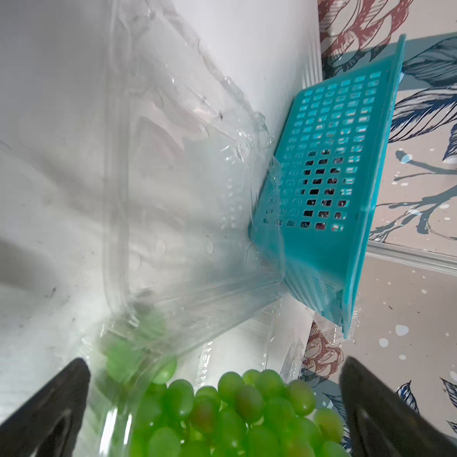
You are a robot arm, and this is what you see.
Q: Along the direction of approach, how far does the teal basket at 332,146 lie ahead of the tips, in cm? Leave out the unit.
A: 19.3
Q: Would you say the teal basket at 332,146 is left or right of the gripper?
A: right
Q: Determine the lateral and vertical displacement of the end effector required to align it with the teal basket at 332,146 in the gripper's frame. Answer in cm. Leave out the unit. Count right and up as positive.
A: (11.7, 3.7)
